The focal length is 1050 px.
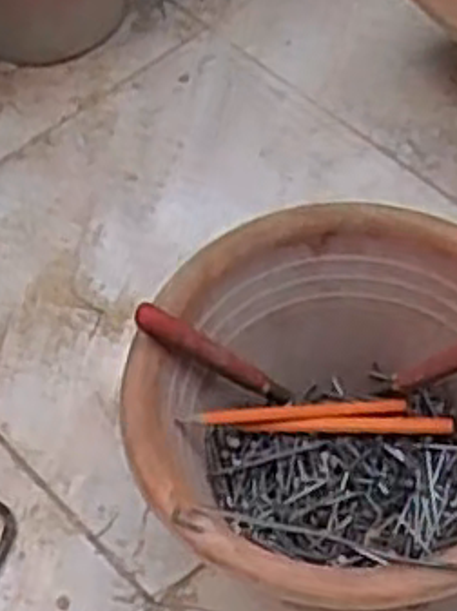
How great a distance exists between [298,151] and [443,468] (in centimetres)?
35.3

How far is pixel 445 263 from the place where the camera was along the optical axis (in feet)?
2.105

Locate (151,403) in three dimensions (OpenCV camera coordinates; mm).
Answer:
(-44, 56, 604)

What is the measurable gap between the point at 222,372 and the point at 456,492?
0.534 ft

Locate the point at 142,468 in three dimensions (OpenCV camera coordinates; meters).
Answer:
(-0.046, 0.088, 0.568)

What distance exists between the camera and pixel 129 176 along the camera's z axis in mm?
902

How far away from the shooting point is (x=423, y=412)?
2.275ft

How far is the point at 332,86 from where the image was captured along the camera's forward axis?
0.945m

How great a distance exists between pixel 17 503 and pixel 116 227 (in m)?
0.250

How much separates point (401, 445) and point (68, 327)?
0.291 m

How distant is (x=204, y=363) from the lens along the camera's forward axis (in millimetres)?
638

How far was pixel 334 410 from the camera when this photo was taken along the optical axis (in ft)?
2.149

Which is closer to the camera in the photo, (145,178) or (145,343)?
(145,343)

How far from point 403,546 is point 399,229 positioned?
0.641ft

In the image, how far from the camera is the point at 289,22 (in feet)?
3.261

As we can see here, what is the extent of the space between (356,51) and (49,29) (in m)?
0.274

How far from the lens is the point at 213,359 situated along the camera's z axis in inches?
25.25

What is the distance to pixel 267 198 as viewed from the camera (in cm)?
89.0

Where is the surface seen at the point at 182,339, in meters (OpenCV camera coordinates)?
(-0.027, 0.020, 0.612)
